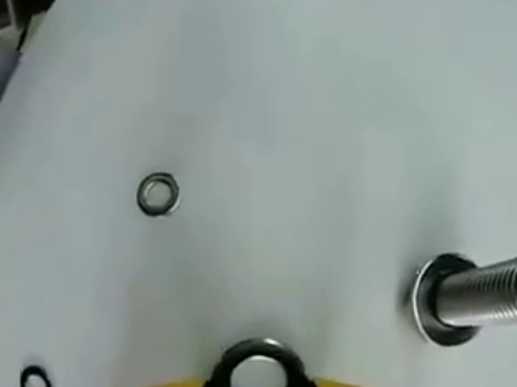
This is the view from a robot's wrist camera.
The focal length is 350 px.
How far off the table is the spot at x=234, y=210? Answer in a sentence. Its height is 0.0 inches.
